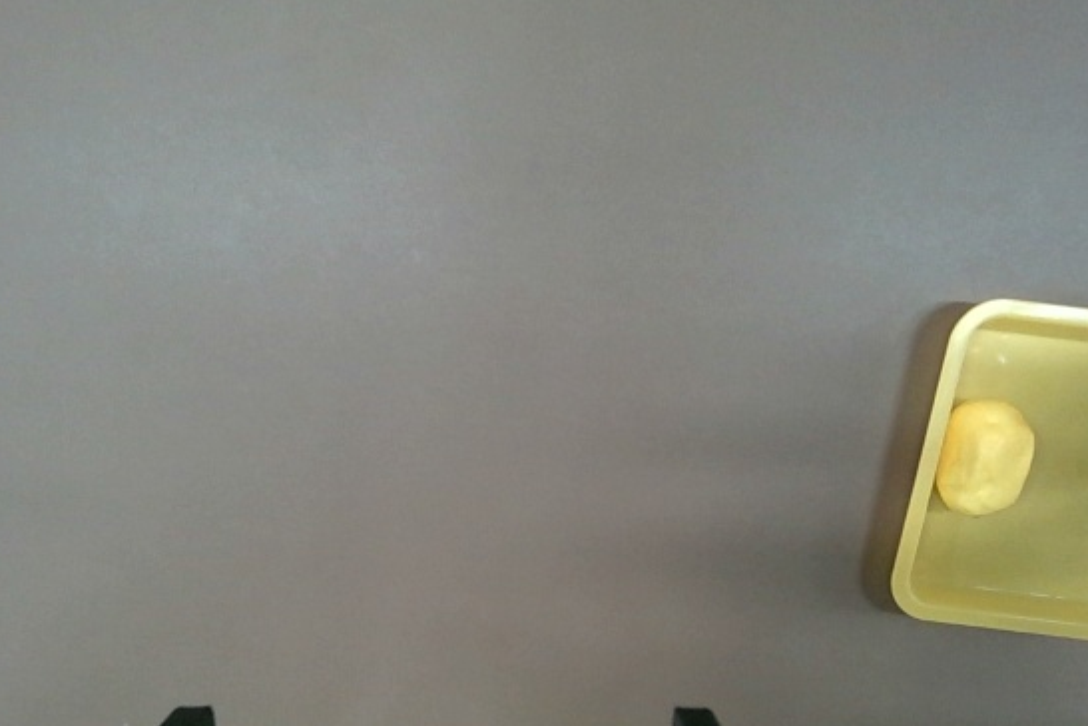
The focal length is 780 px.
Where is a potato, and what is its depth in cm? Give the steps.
Pixel: (987, 457)
Edges: (972, 515), (999, 402)
Apparent size = sqrt((999 - 972)^2 + (515 - 402)^2) = 116 px
Actual size: about 8.8 cm
Distance from the camera = focal length * actual size / apparent size = 780 * 8.8 / 116 = 59.2 cm
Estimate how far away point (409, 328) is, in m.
0.627
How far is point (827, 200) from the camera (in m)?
0.589
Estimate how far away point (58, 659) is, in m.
0.704
